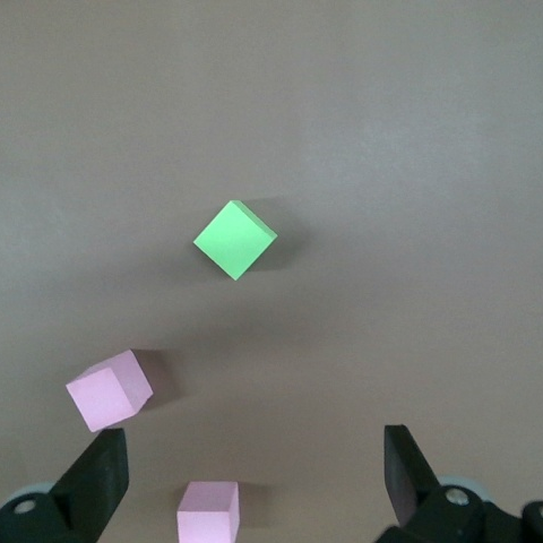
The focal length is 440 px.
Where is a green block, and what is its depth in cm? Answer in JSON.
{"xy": [235, 238], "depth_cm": 46.0}
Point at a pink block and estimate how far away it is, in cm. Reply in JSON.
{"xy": [110, 393], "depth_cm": 49.0}
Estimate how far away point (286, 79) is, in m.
0.484
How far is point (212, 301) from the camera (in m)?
0.530
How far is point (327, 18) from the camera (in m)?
0.471
